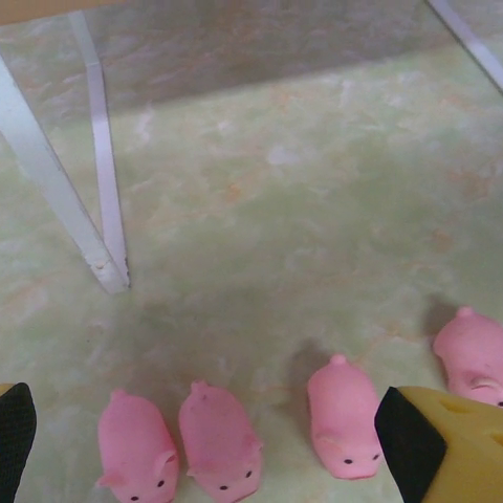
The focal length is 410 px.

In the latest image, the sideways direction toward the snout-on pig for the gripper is left.
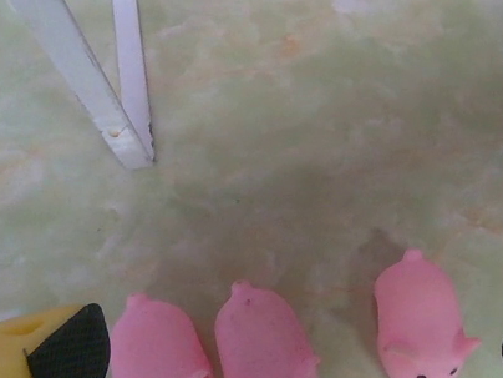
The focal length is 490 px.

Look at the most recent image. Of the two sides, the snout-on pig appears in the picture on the right.
